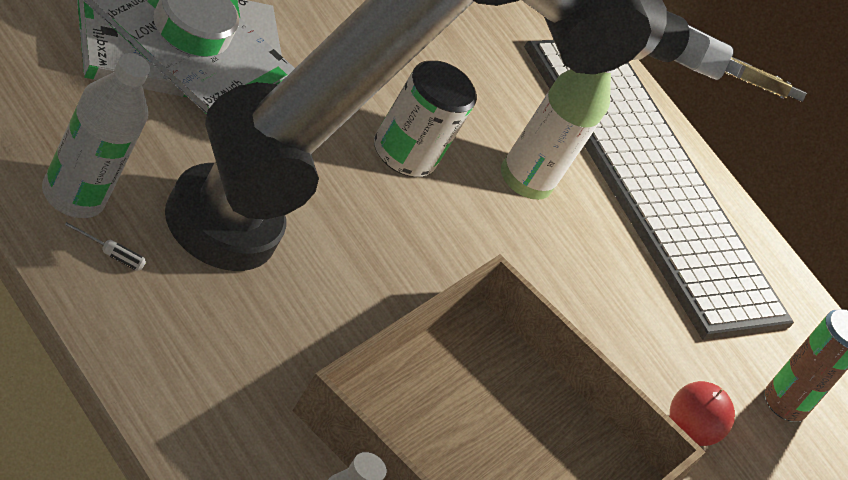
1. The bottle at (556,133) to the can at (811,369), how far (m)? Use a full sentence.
A straight line from the bottle at (556,133) to the can at (811,369) would be 0.36 m long.
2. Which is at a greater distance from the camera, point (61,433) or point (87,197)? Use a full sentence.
Out of point (61,433) and point (87,197), the one further from the camera is point (61,433).
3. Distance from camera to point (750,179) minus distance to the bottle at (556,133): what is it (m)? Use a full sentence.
With the bottle at (556,133) set to zero depth, point (750,179) sits at 1.88 m.
